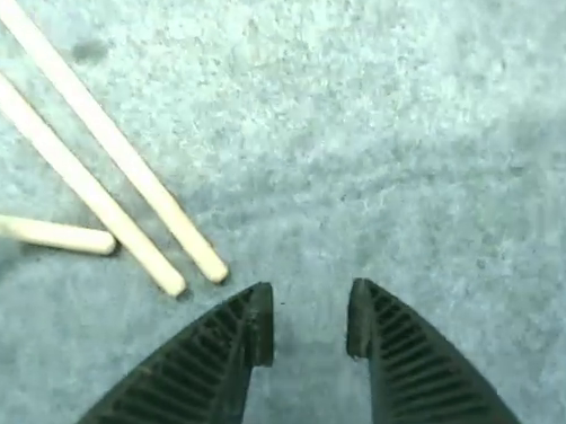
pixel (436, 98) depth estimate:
14.6 centimeters.
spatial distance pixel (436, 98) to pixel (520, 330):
7.3 centimeters.
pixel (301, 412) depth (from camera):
14.3 centimeters.
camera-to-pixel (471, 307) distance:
14.7 centimeters.
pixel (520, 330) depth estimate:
14.9 centimeters.
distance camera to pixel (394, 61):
14.5 centimeters.
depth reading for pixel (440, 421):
8.1 centimeters.
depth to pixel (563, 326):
15.0 centimeters.
